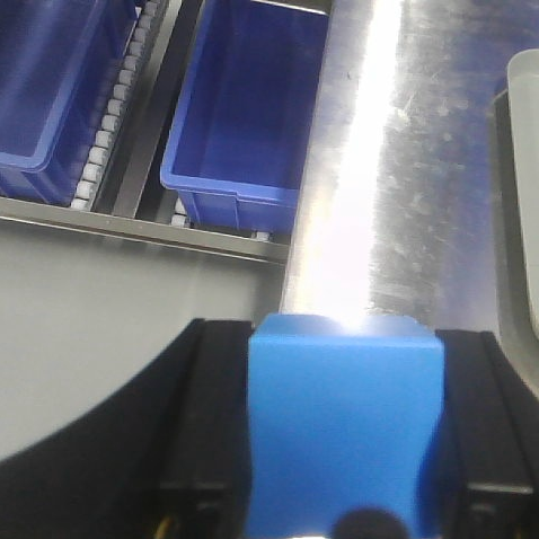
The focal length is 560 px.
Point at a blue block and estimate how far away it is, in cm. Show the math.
Location: (346, 399)
Edges: (344, 513), (346, 326)
Apparent size = √((346 - 344)² + (513 - 326)²) = 187 px
Physical size ≈ 3.1 cm
Depth = focal length · physical size / apparent size = 560 · 3.1 / 187 = 9.3 cm
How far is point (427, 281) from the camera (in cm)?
30.9
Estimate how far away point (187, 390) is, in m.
0.095
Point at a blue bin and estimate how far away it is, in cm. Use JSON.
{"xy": [233, 158], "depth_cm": 100.1}
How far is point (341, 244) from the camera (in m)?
0.316
